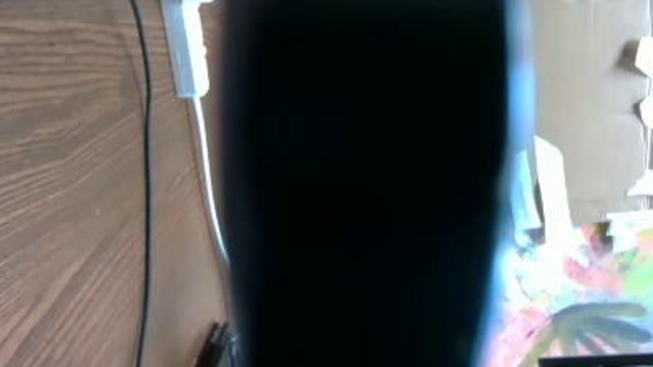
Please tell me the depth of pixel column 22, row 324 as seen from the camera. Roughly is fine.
32 cm
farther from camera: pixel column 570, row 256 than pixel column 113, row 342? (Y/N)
Y
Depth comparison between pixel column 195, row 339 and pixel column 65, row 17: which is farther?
pixel column 195, row 339
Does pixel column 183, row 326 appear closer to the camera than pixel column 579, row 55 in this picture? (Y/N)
Y
